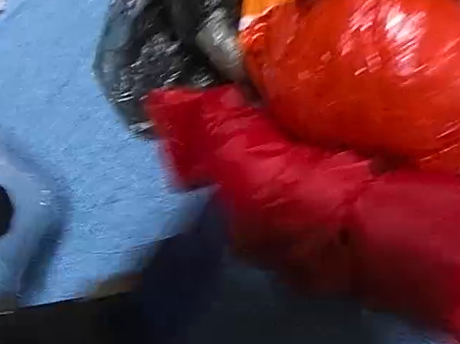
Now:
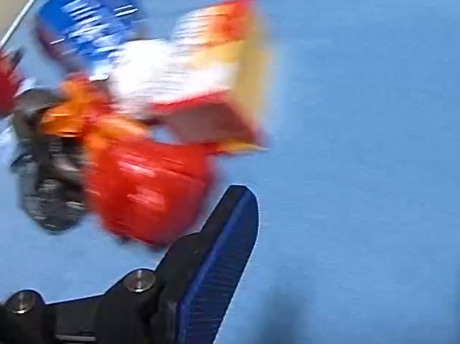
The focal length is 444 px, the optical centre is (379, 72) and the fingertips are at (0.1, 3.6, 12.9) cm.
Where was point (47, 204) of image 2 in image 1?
[142, 78]
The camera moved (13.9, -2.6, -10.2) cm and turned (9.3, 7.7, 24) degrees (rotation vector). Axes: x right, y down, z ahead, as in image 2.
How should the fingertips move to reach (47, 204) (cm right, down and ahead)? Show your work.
Match in image 1: (142, 78)
Lens distortion: too large to triangulate
Estimated depth: about 23.9 cm
Right of the camera: about -23.6 cm
Down from the camera: about 9.4 cm
Offset = (right, down, depth) - fingertips = (-23.6, 9.4, 23.9) - (0.1, 3.6, 12.9) = (-23.7, 5.8, 11.0) cm
Between the fingers? no
